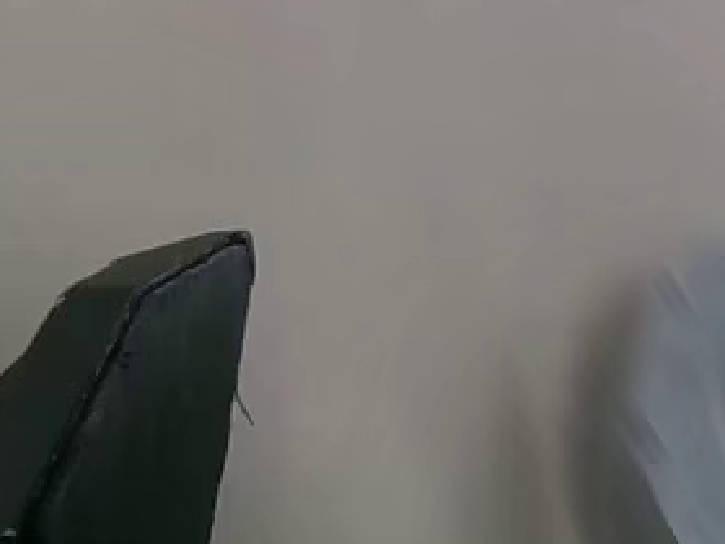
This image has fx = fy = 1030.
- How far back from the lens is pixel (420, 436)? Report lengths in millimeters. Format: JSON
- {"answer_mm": 160}
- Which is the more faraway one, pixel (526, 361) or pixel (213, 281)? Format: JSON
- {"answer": "pixel (526, 361)"}
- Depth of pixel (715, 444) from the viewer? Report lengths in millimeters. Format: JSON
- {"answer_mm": 172}
